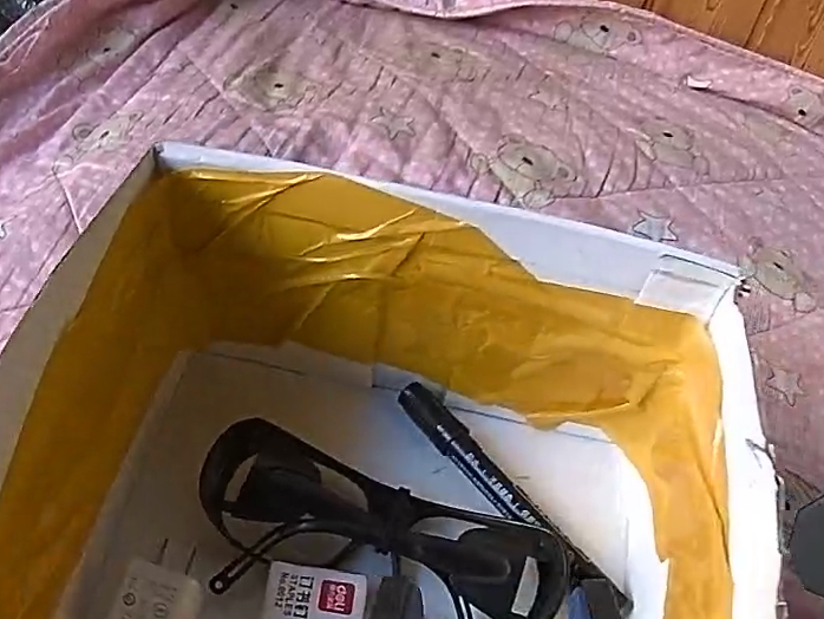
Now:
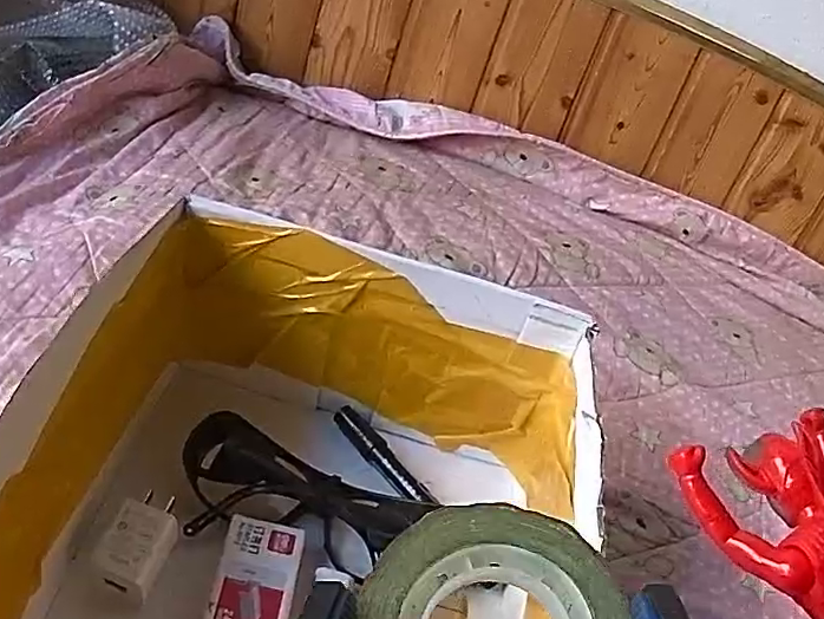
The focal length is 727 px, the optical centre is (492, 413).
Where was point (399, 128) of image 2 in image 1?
[452, 5]
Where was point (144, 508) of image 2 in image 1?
[155, 571]
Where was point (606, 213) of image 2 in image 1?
[708, 91]
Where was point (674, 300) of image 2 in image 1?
[797, 197]
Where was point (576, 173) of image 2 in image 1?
[669, 45]
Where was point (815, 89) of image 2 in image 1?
out of view
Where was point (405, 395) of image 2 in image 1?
[485, 369]
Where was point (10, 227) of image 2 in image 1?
out of view
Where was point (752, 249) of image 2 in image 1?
out of view
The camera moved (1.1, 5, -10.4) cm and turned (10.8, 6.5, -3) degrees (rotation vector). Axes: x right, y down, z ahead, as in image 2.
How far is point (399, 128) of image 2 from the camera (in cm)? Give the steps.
Same point in image 1: (452, 5)
Lens distortion: too large to triangulate
Depth: about 67.4 cm
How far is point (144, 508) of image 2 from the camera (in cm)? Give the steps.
Same point in image 1: (155, 571)
Lens distortion: too large to triangulate
Depth: about 31.9 cm
